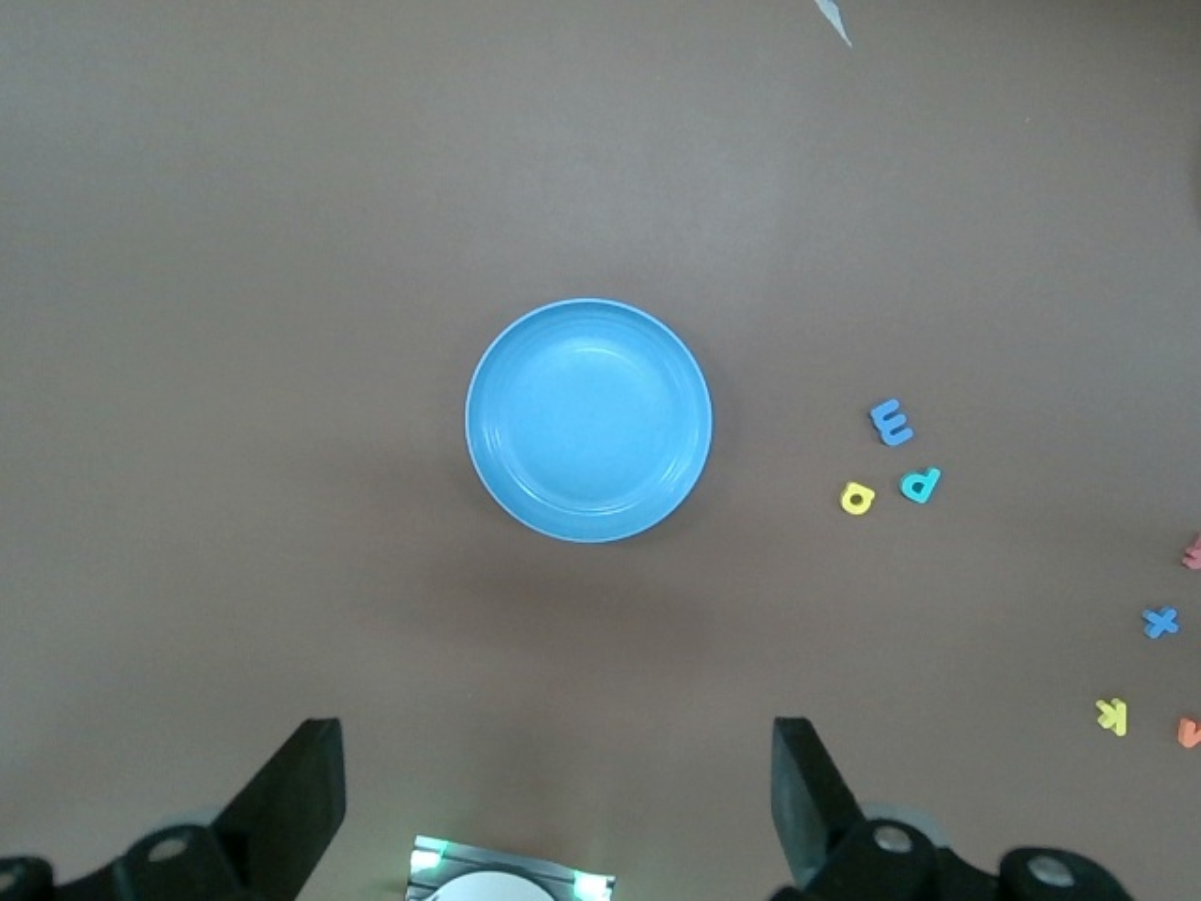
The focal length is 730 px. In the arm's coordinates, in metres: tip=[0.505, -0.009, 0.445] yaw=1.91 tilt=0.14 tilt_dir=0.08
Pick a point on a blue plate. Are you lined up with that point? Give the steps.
Blue plate: pixel (590, 412)
Where the gripper would land: (613, 412)
Offset right in the image ~ -0.019 m
Offset up in the image ~ 0.001 m
Image right, in the arm's axes = (cos(yaw), sin(yaw)) = (cos(1.91), sin(1.91)) = (-0.333, 0.943)
Image up, in the arm's axes = (-sin(yaw), cos(yaw)) = (-0.943, -0.333)
Move = offset right * image right + offset up * image up = -0.019 * (-0.333, 0.943) + 0.001 * (-0.943, -0.333) = (0.005, -0.018) m
Target = tip + move = (0.505, -0.009) + (0.005, -0.018) = (0.510, -0.027) m
Length of the move = sqrt(0.005**2 + (-0.018)**2) = 0.019 m
Lined up (within 0.02 m)? 0.019 < 0.02, so yes
